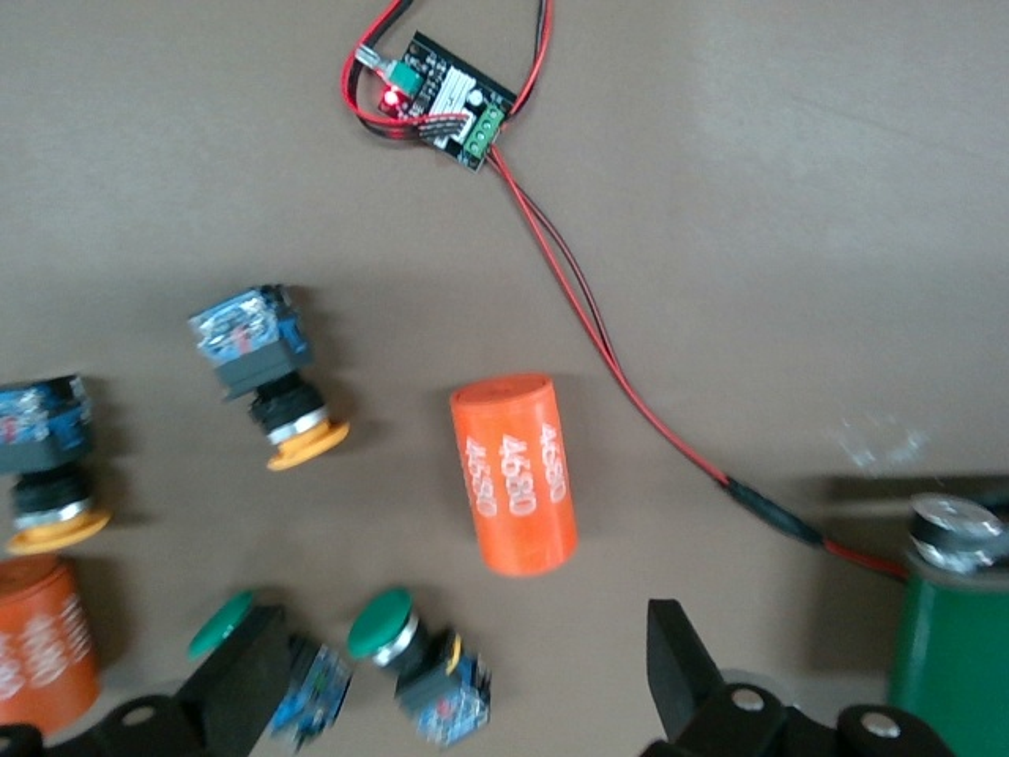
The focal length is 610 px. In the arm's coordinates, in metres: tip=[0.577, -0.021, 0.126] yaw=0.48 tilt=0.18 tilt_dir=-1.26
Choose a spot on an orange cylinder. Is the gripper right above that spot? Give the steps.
Orange cylinder: at (506, 417)
Going straight down, the gripper lands at: (491, 472)
Gap right in the picture ≈ 0.008 m
Gap up in the picture ≈ 0.024 m
Picture right, in the arm's axes = (cos(yaw), sin(yaw)) = (cos(0.48), sin(0.48)) = (0.887, 0.462)
Picture up, in the arm's axes = (-sin(yaw), cos(yaw)) = (-0.462, 0.887)
Move = gap right × picture right + gap up × picture up = 0.008 × (0.887, 0.462) + 0.024 × (-0.462, 0.887) = (-0.004, 0.025) m
Goal = tip + move = (0.577, -0.021) + (-0.004, 0.025) = (0.573, 0.004) m
Distance to move = √((-0.004)² + 0.025²) = 0.025 m
Lined up (within 0.02 m)? 0.025 ≥ 0.02, so no
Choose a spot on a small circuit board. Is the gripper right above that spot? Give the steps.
Small circuit board: at (450, 85)
Going straight down, the gripper lands at: (491, 472)
Gap right in the picture ≈ -0.014 m
Gap up in the picture ≈ 0.157 m
Picture right, in the arm's axes = (cos(yaw), sin(yaw)) = (cos(0.48), sin(0.48)) = (0.887, 0.462)
Picture up, in the arm's axes = (-sin(yaw), cos(yaw)) = (-0.462, 0.887)
Move = gap right × picture right + gap up × picture up = -0.014 × (0.887, 0.462) + 0.157 × (-0.462, 0.887) = (-0.085, 0.133) m
Goal = tip + move = (0.577, -0.021) + (-0.085, 0.133) = (0.492, 0.112) m
Distance to move = √((-0.085)² + 0.133²) = 0.158 m
Lined up (within 0.02 m)? 0.158 ≥ 0.02, so no
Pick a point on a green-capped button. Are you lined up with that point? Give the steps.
Green-capped button: at (383, 619)
Going straight down, the gripper lands at: (491, 472)
Gap right in the picture ≈ -0.057 m
Gap up in the picture ≈ -0.088 m
Picture right, in the arm's axes = (cos(yaw), sin(yaw)) = (cos(0.48), sin(0.48)) = (0.887, 0.462)
Picture up, in the arm's axes = (-sin(yaw), cos(yaw)) = (-0.462, 0.887)
Move = gap right × picture right + gap up × picture up = -0.057 × (0.887, 0.462) + (-0.088) × (-0.462, 0.887) = (-0.010, -0.104) m
Goal = tip + move = (0.577, -0.021) + (-0.010, -0.104) = (0.567, -0.125) m
Distance to move = √((-0.010)² + (-0.104)²) = 0.104 m
Lined up (within 0.02 m)? 0.104 ≥ 0.02, so no
